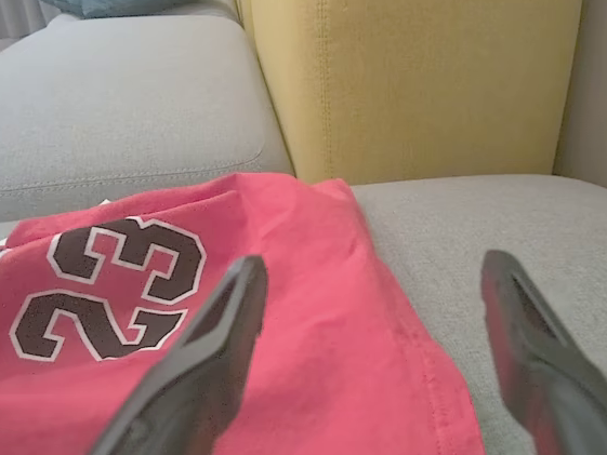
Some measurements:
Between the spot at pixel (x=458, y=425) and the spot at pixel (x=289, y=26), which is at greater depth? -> The spot at pixel (x=289, y=26) sits farther back.
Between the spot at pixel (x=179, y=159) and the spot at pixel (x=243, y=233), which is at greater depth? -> The spot at pixel (x=179, y=159) sits farther back.
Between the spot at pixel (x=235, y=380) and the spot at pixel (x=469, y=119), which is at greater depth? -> The spot at pixel (x=469, y=119) sits farther back.
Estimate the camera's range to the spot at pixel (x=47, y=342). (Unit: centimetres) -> The depth is 26.8 cm.
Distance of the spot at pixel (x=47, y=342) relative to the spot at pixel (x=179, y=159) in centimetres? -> About 39.0 cm.
